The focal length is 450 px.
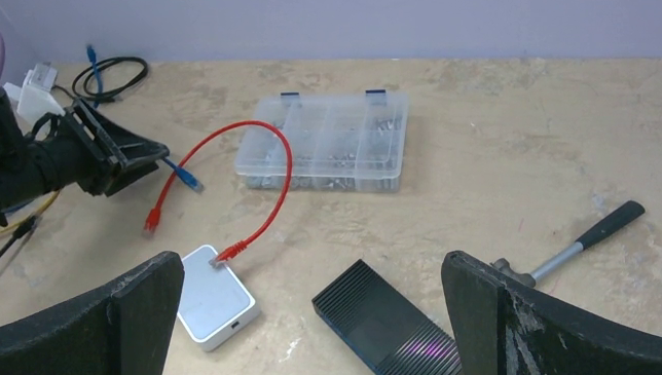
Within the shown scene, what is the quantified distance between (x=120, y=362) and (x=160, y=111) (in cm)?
67.7

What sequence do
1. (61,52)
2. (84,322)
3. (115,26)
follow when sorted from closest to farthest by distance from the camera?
(84,322)
(115,26)
(61,52)

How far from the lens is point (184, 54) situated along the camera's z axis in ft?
2.62

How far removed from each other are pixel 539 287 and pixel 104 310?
0.41 metres

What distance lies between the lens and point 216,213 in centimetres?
55.1

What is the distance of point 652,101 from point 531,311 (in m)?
0.59

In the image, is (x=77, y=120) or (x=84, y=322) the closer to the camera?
(x=84, y=322)

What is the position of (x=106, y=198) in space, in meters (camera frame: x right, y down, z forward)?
(-0.309, 0.016, 0.601)

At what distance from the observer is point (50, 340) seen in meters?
0.07

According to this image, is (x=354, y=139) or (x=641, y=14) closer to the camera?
(x=354, y=139)

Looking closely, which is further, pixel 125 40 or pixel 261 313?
pixel 125 40

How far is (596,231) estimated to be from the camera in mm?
437

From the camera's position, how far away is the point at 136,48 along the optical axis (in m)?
0.82

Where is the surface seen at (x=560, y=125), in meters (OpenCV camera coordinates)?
(0.278, -0.074, 0.552)

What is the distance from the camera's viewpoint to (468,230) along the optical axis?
1.563 ft

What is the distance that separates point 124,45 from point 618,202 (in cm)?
81.1

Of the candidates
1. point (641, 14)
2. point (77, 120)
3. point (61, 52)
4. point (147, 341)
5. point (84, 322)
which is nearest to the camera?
point (84, 322)

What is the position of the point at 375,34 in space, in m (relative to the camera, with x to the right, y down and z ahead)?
(0.066, -0.228, 0.681)

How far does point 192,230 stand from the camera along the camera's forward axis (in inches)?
21.20

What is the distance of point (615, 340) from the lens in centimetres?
7.2

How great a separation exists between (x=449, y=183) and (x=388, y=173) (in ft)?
0.26

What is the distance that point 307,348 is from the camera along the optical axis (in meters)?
0.42
